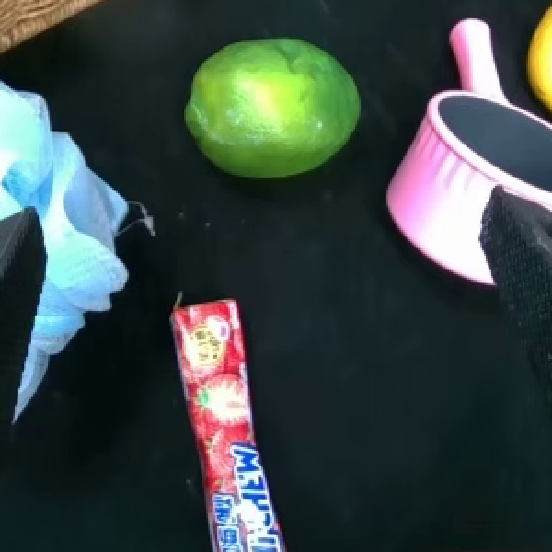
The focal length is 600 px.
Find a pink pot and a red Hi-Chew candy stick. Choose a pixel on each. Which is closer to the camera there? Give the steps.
Pink pot: at (490, 133), depth ≈ 29.3 cm
Red Hi-Chew candy stick: at (208, 332), depth ≈ 26.1 cm
Compare the depths: 26.1 < 29.3
Closer: red Hi-Chew candy stick
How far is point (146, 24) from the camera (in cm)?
31.2
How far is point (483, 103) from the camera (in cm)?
29.0
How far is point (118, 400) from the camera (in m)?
0.26
